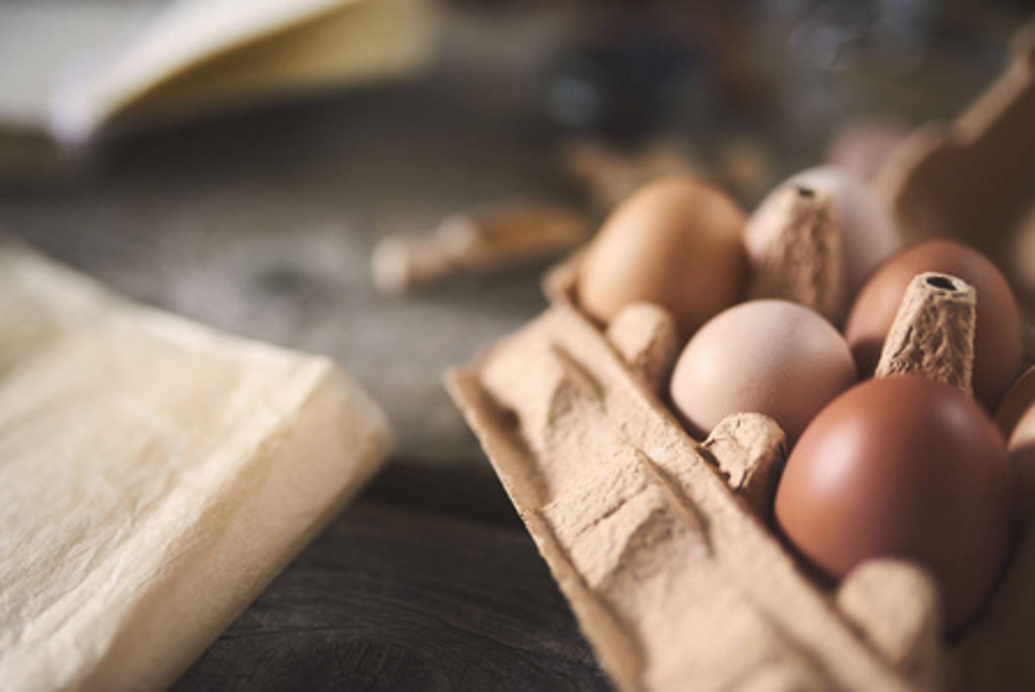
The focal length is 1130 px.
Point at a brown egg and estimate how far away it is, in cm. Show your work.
Location: (902, 487)
Edges: (801, 441), (1010, 538)
Size in the image = √((1010 - 801)² + (538 - 441)²) = 230 px
True size ≈ 4.5 cm
Depth = focal length × true size / size in the image = 1130 × 4.5 / 230 = 22.1 cm
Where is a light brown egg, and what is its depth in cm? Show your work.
Location: (761, 367)
Edges: (671, 384), (849, 351)
Size in the image = √((849 - 671)² + (384 - 351)²) = 181 px
True size ≈ 4.2 cm
Depth = focal length × true size / size in the image = 1130 × 4.2 / 181 = 26.2 cm
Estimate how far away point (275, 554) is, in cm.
27.3
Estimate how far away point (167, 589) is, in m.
0.249
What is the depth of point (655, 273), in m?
0.300
